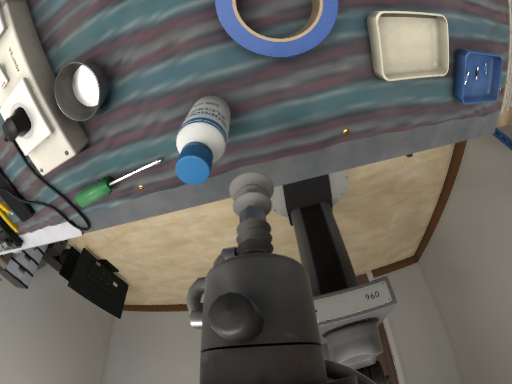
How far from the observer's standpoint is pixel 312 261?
2.855 ft

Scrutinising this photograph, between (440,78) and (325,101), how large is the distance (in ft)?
0.602

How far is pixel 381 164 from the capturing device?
1279 mm

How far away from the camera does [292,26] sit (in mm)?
184

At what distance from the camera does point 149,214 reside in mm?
346

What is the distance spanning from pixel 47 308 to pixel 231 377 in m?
3.098

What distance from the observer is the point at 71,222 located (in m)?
0.347

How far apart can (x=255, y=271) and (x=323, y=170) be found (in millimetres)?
266

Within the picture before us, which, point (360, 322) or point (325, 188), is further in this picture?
point (325, 188)

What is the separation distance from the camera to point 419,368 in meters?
1.247

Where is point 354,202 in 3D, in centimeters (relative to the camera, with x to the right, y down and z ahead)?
(69.4, 7.4, 148.4)

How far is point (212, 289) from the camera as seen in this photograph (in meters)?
0.067

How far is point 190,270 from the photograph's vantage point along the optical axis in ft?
6.425

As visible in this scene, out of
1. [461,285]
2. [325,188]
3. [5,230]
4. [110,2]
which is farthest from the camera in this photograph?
[461,285]

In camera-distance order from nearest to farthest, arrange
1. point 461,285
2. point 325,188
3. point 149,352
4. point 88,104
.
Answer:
point 88,104 → point 325,188 → point 461,285 → point 149,352

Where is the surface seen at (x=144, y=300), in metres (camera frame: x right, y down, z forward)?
(-1.484, 1.444, 2.504)

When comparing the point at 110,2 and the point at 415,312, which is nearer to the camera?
the point at 110,2

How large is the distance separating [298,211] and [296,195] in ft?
0.300

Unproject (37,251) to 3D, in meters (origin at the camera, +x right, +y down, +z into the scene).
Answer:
(-1.993, 0.543, 1.310)

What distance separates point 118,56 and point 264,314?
274 mm

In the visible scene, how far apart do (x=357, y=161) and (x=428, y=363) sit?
7.999 ft

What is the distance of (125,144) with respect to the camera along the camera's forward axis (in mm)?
259

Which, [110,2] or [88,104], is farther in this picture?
[88,104]
